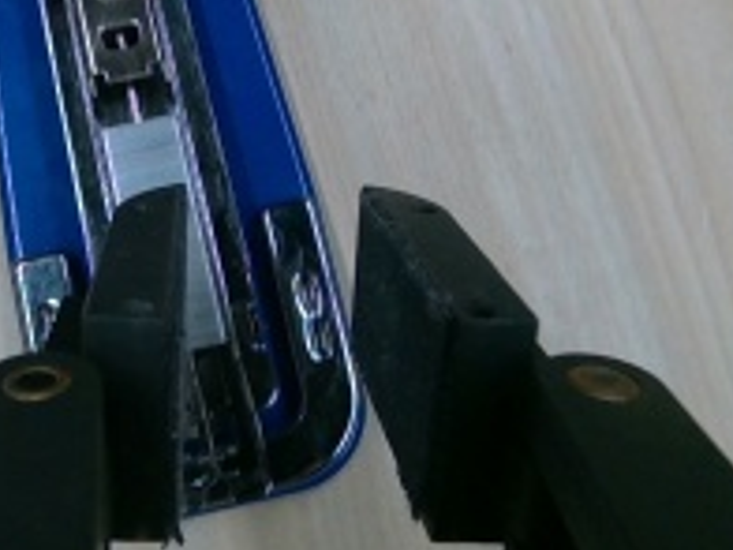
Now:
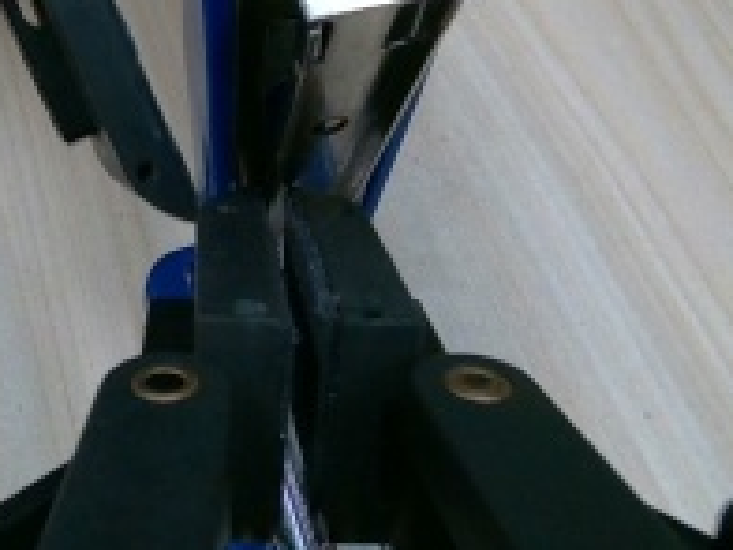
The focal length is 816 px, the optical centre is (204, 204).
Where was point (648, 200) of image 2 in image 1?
out of view
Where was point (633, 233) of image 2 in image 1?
out of view
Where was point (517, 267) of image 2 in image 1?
out of view
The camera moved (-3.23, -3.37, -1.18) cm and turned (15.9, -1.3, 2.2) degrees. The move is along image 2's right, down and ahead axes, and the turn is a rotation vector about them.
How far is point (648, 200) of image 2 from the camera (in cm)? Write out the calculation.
Match in image 1: out of view, so can't triangulate
Depth ≈ 19.9 cm
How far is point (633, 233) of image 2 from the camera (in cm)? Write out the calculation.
Match in image 1: out of view, so can't triangulate
Depth ≈ 19.5 cm
